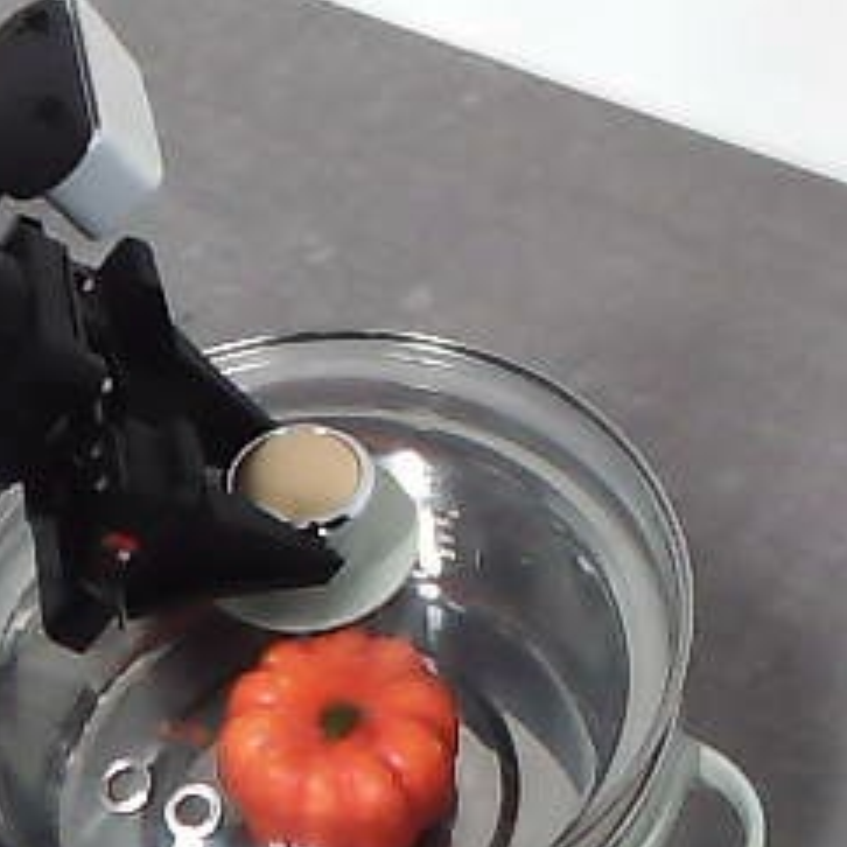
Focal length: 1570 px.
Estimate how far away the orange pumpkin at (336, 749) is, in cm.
52.1
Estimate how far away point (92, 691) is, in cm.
57.7
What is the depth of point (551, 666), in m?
0.585
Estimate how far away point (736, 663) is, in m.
0.655
